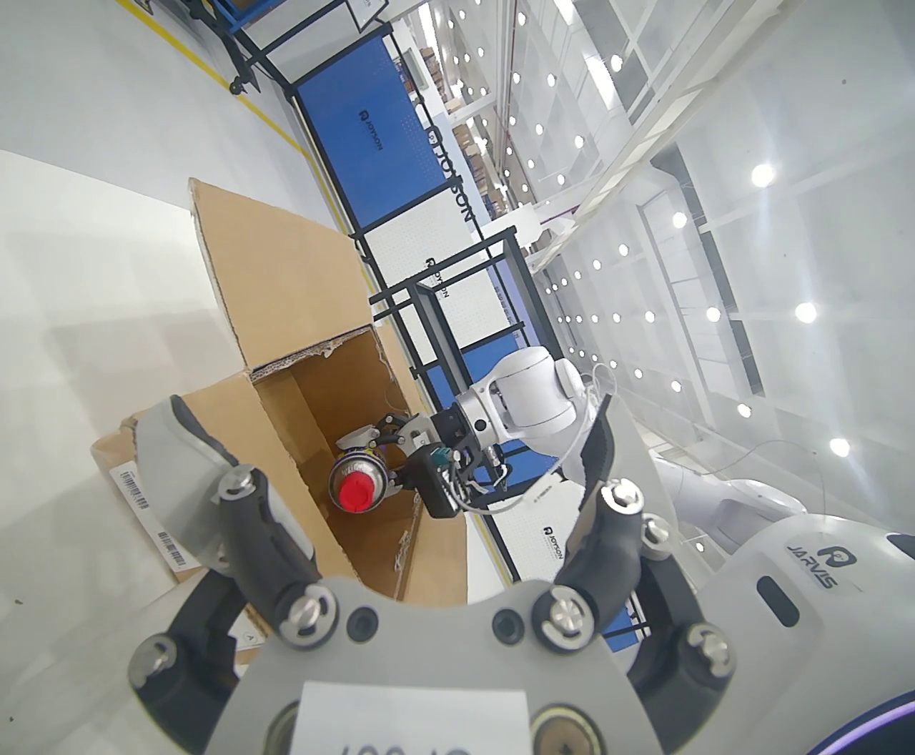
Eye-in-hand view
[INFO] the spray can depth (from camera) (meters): 0.352
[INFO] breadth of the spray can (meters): 0.062
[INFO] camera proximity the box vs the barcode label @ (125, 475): barcode label
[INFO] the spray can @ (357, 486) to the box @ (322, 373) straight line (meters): 0.238
